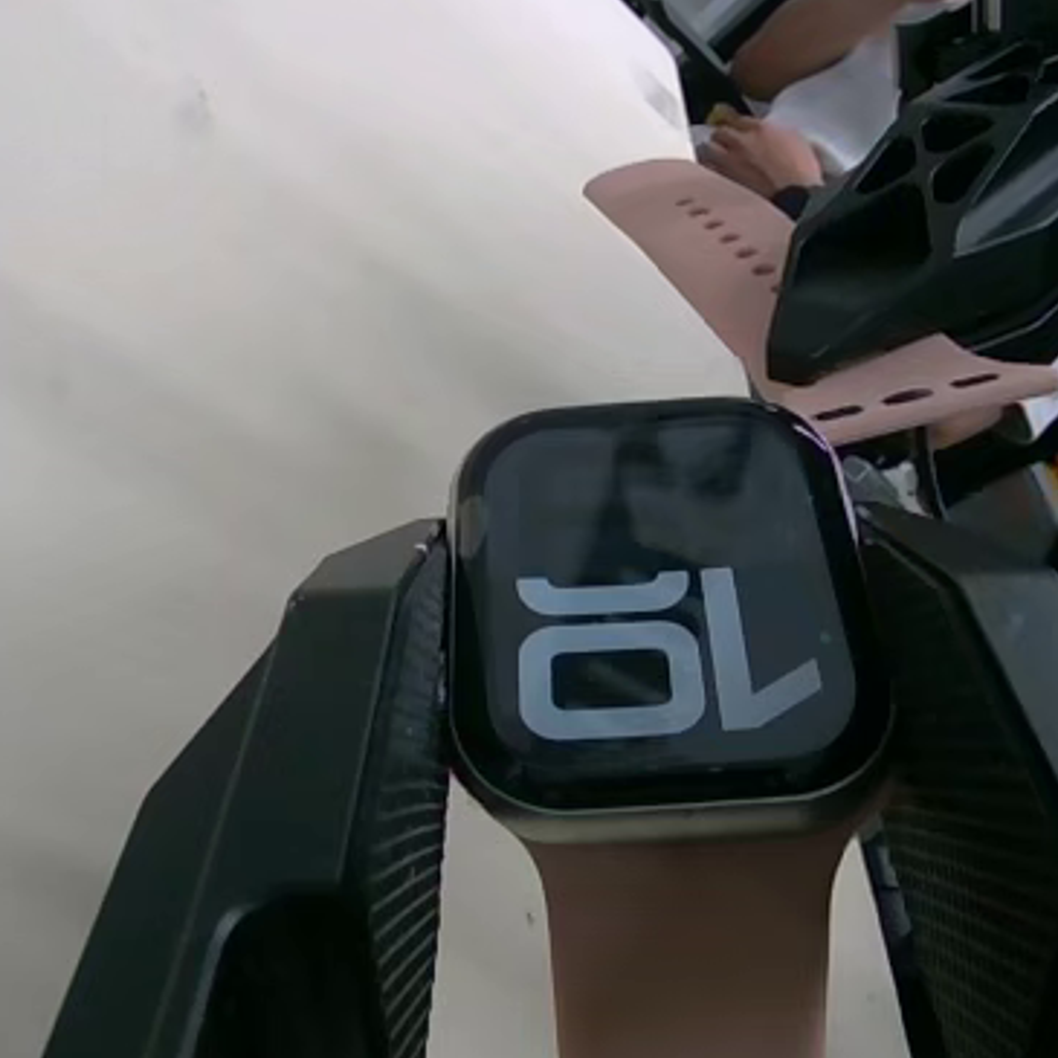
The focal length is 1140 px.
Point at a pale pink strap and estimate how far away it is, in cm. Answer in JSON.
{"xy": [711, 233], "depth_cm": 14.5}
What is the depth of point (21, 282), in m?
0.18
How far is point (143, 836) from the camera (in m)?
0.06
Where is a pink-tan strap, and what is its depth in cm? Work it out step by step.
Location: (691, 949)
Opposite edges: (556, 999), (825, 987)
Apparent size = √((825 - 556)² + (999 - 987)²) = 269 px
True size ≈ 2.2 cm
Distance from the camera = focal length × true size / apparent size = 1140 × 2.2 / 269 = 9.3 cm
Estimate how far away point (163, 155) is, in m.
0.23
